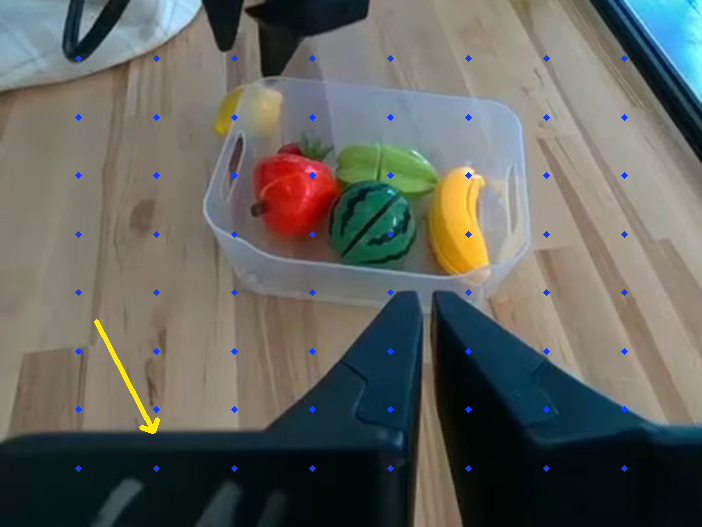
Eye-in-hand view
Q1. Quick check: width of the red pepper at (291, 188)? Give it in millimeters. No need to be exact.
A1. Approximately 56 mm

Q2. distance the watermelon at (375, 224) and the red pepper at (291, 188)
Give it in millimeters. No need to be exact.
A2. Approximately 63 mm

